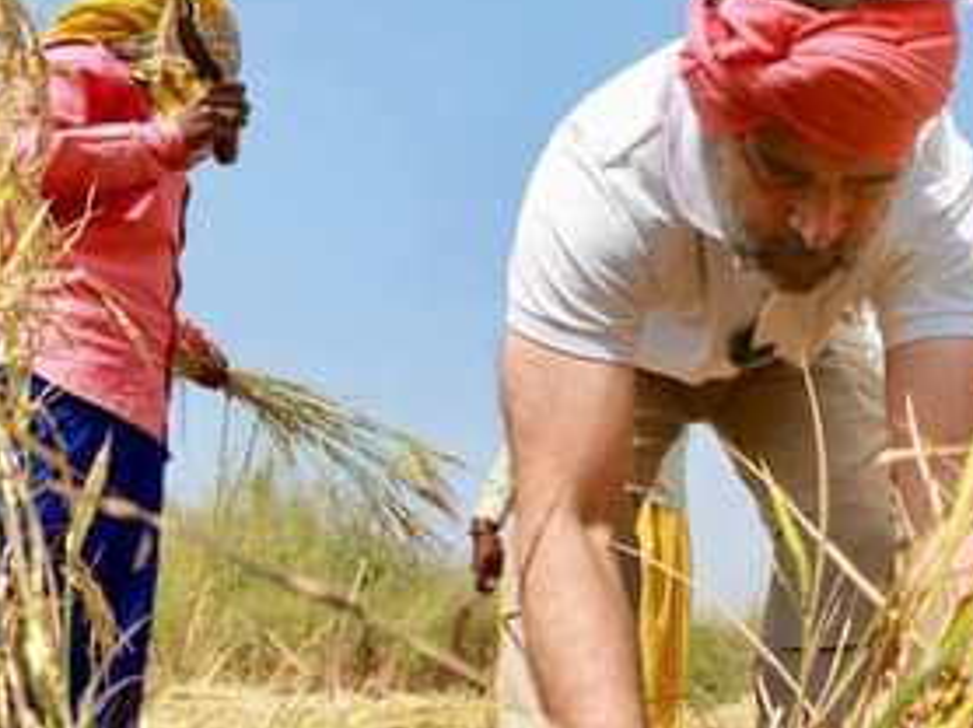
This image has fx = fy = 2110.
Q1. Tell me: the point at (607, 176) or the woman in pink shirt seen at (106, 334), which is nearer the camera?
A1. point at (607, 176)

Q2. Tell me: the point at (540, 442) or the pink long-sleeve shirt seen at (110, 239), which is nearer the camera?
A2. point at (540, 442)

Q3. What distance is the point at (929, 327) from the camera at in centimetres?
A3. 323

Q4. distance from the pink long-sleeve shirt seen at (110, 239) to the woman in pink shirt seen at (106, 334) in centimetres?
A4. 20

